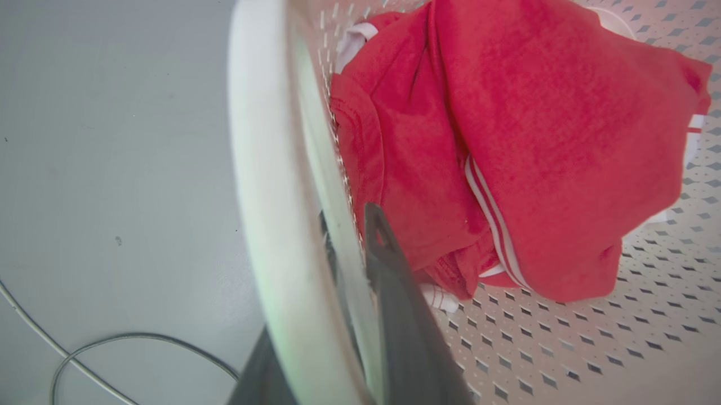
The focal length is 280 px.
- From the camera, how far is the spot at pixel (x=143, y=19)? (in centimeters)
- 39.9 centimeters
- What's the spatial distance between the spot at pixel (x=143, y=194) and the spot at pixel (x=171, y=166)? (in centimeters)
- 5.9 centimeters
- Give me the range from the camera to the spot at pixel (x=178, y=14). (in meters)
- 0.402 meters
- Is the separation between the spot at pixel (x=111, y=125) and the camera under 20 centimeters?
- no
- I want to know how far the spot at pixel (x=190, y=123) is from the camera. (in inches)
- 15.9 inches
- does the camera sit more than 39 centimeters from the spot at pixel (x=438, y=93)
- no
